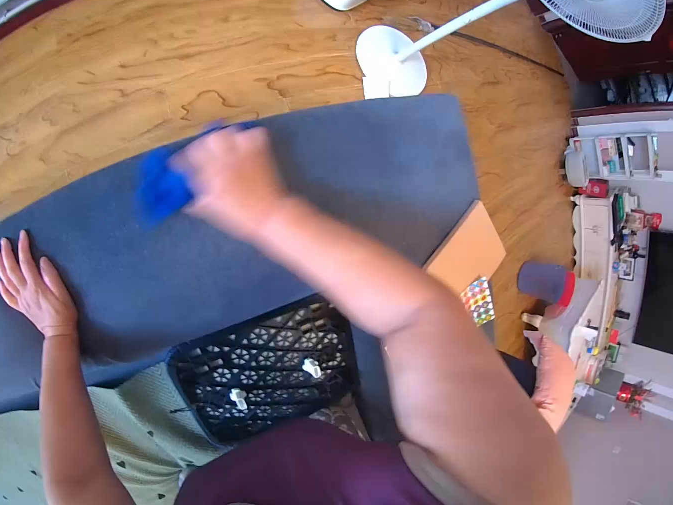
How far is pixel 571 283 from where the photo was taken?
1.828 metres

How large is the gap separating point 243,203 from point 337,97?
0.930m

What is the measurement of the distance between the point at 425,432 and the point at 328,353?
485 mm

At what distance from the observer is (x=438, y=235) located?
492mm

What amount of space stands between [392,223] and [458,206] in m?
0.149

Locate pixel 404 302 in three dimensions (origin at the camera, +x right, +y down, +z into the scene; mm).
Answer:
(70, 51, 304)

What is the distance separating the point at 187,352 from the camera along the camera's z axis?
0.495m

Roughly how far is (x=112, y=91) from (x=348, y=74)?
89.7cm

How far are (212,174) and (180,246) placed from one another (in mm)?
98

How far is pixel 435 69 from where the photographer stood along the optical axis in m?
1.325

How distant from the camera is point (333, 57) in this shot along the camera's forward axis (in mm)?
1060

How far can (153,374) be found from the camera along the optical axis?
1.634ft

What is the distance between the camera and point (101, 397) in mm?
434

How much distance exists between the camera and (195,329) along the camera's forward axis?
0.385 metres

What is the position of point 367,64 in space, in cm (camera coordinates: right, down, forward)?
(14.5, -78.8, 111.5)

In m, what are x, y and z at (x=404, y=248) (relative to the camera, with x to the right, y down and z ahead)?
(0.103, -0.006, 0.459)

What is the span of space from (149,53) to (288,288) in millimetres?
984

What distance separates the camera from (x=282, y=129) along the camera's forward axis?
37.3 cm
